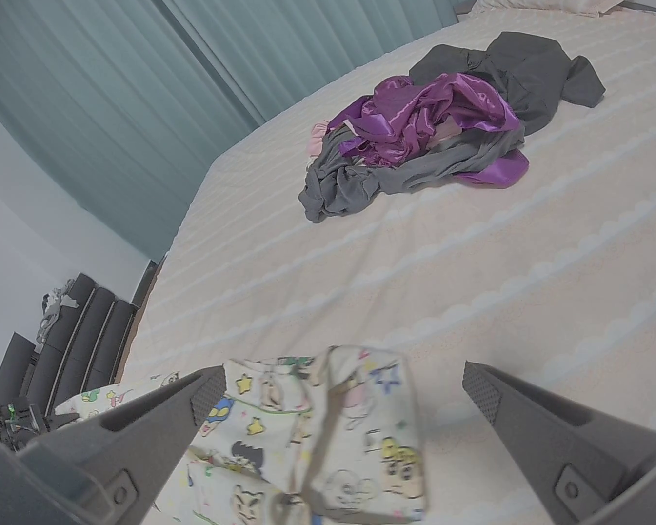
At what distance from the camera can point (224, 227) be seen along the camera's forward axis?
1.930ft

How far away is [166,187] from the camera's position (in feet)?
5.289

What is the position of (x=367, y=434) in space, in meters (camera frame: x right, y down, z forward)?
(0.031, 0.143, 0.186)

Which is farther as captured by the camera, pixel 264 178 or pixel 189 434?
pixel 264 178

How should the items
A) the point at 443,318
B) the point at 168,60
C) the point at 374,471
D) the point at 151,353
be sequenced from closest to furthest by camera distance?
the point at 374,471, the point at 443,318, the point at 151,353, the point at 168,60

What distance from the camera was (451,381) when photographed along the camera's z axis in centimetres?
17.7

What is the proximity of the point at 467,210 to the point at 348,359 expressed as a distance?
0.676 ft

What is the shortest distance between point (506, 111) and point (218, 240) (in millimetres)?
579

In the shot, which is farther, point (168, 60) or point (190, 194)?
point (190, 194)

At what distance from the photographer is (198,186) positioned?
165.5 centimetres

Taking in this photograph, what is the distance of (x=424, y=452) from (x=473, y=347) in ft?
0.295

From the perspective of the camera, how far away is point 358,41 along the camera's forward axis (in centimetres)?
109.1

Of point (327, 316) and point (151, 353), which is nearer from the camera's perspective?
point (327, 316)

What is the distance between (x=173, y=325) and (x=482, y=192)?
56.3cm

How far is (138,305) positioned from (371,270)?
7.273ft

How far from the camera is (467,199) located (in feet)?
0.868

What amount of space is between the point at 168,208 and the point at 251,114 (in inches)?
39.44

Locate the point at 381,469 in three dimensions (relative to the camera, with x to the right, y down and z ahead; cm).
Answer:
(4.0, 16.1, 16.3)

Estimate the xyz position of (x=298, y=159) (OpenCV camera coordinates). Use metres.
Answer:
(-0.074, -0.251, 0.589)

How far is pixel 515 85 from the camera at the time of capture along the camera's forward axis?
0.822ft

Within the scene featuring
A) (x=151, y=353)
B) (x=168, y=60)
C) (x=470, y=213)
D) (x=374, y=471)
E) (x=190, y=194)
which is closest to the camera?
(x=374, y=471)

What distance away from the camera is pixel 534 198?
216 mm

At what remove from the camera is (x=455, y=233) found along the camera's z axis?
25.0cm
